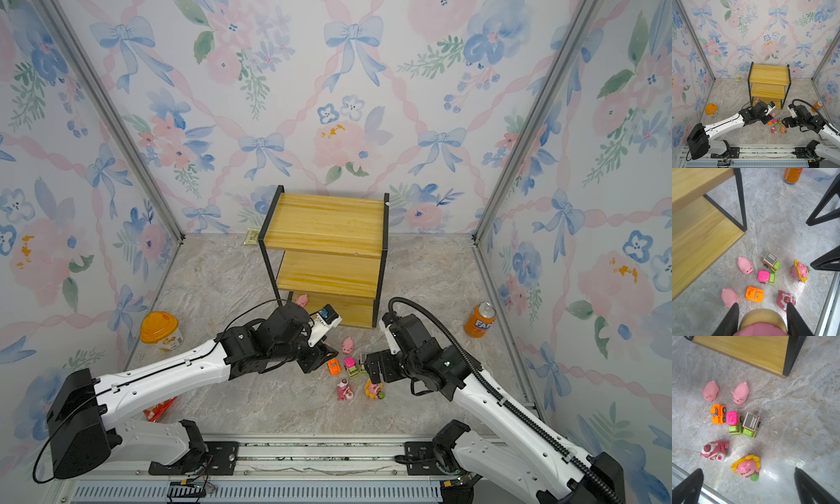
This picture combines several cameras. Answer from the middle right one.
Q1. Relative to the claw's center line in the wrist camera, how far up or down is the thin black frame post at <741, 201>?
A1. Up 9.2 centimetres.

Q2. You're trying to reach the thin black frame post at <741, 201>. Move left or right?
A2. Left.

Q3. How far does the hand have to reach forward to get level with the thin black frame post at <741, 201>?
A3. 15.5 centimetres.

